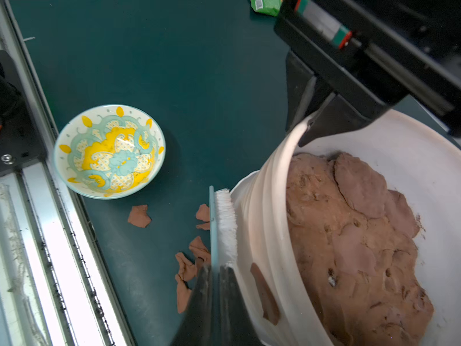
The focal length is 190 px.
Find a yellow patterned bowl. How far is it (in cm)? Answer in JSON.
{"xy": [110, 143], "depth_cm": 29.5}
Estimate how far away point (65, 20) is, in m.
0.393
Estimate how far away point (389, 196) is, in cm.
20.3
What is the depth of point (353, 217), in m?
0.189
